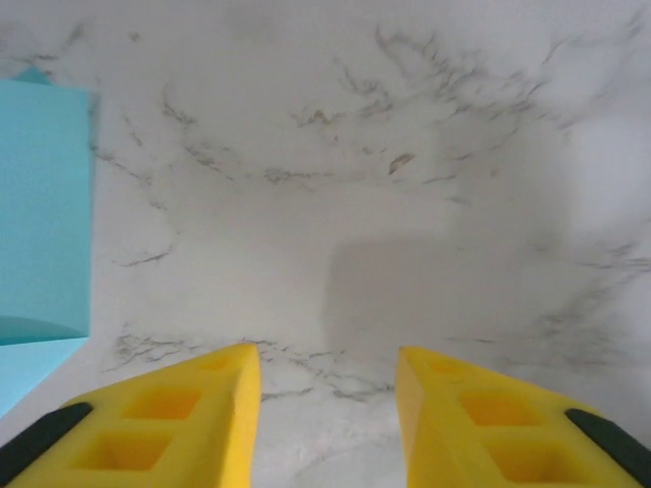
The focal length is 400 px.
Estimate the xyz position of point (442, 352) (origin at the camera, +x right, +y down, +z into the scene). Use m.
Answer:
(0.057, 0.053, 0.192)

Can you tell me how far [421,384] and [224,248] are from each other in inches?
4.78

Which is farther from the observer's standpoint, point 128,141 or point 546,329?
point 546,329

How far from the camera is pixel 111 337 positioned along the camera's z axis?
0.17 meters

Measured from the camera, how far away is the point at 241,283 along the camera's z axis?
176 mm

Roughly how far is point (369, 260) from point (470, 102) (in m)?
0.09

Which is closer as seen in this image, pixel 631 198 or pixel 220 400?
pixel 220 400

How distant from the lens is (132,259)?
0.551 feet

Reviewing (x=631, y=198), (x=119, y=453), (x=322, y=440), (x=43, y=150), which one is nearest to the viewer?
(x=119, y=453)

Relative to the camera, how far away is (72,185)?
0.537 feet

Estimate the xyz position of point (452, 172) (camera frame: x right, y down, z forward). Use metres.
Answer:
(0.062, -0.034, 0.192)

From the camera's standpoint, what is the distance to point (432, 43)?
189mm

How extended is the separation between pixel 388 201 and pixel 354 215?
0.057 ft

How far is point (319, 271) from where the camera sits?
18.1 centimetres

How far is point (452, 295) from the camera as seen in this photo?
0.631 feet

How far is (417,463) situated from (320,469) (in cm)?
12.4

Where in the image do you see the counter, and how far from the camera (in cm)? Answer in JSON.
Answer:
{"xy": [427, 153], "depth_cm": 18.9}

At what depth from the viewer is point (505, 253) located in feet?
0.65
